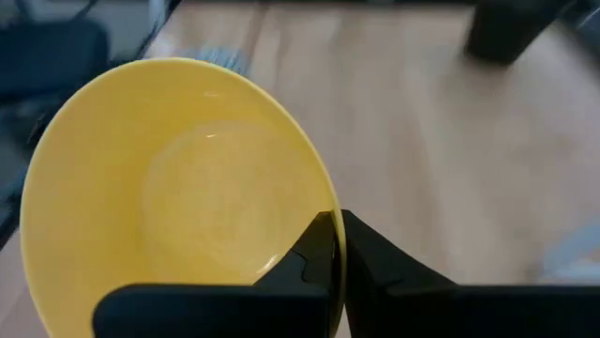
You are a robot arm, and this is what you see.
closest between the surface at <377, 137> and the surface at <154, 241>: The surface at <154, 241>
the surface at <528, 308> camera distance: 1.4 inches
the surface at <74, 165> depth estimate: 4.9 inches
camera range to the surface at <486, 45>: 17.8 inches
